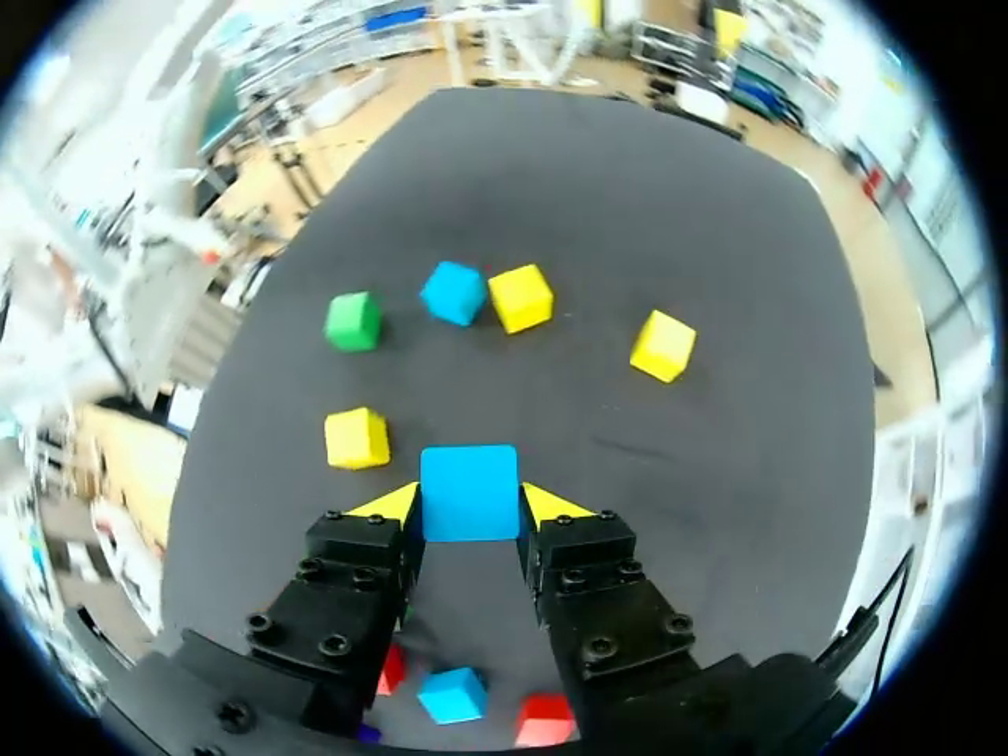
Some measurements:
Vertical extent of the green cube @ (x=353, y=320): 1.2 inches
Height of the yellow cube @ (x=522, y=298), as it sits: 1.2 inches
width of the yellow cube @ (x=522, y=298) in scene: 1.4 inches
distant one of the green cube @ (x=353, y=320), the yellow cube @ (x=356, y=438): the green cube
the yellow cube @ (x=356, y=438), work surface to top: 1.2 inches
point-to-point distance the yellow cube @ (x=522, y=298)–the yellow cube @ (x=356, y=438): 5.3 inches
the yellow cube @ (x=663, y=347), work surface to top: 1.2 inches
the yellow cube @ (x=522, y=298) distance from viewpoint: 8.2 inches
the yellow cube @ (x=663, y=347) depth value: 7.3 inches
